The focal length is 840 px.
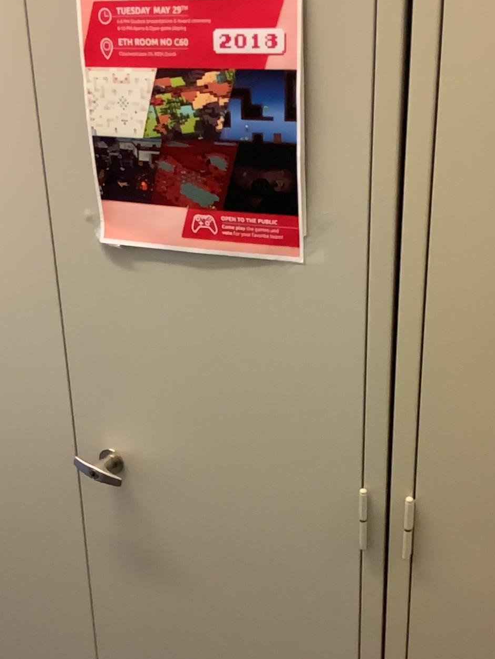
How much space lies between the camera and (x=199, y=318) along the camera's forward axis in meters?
1.14

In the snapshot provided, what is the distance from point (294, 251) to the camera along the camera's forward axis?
40.9 inches

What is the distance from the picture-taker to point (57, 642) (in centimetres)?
149

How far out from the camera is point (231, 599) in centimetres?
128

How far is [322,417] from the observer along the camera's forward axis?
1100 millimetres

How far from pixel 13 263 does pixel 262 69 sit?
0.50 m

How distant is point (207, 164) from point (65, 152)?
0.73 ft

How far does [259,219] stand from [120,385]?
0.35m

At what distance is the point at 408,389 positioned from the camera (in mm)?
1029

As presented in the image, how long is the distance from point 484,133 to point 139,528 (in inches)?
31.1

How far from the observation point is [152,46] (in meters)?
1.03

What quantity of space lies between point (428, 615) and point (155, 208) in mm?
656

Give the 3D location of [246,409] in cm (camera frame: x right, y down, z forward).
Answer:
(0, 11, 115)

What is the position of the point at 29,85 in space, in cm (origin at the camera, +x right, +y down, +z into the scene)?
(-29, -33, 114)

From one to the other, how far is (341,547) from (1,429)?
594 mm

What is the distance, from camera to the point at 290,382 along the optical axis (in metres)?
1.11

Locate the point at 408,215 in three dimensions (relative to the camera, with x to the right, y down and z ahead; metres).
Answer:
(0.19, -0.13, 0.96)

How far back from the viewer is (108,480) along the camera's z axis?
131 cm
